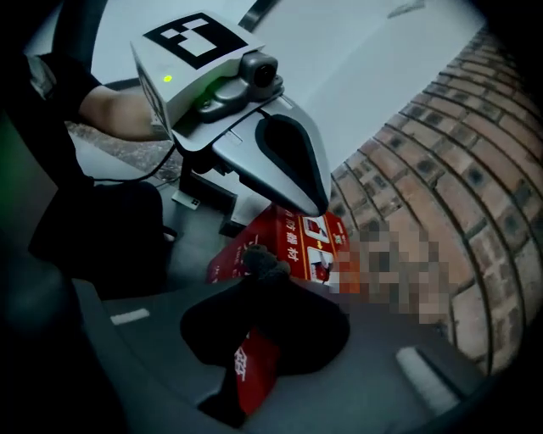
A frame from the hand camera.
distance from camera to the surface at (295, 240) - 0.168 meters.
the dark grey cloth at (260, 265) distance to camera - 0.087 meters.
camera range to the box at (288, 242) - 0.159 meters.
depth difference (the surface at (181, 216) farther than the surface at (245, 140)) - 0.532 meters.
